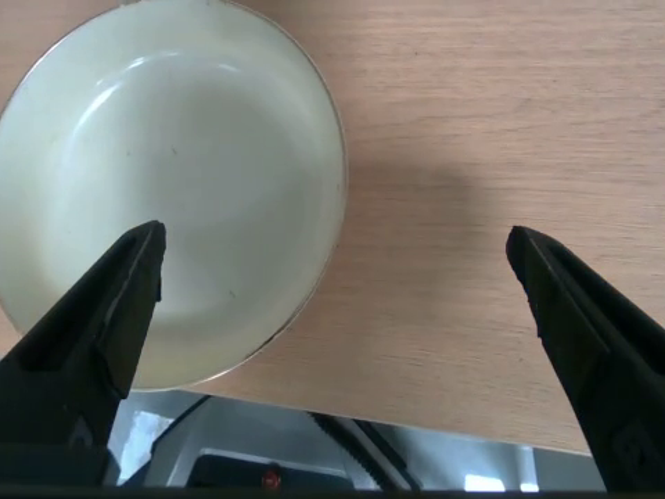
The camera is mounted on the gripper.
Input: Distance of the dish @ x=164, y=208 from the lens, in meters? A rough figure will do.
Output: Looks like 0.18 m.
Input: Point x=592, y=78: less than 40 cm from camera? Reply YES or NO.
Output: YES
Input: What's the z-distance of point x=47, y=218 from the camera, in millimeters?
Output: 183 mm.
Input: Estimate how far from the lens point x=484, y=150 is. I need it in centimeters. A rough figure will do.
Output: The camera is 17 cm from point x=484, y=150.
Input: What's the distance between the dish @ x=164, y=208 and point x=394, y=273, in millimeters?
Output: I get 94 mm.
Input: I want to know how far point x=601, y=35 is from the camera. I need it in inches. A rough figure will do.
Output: The depth is 7 in.
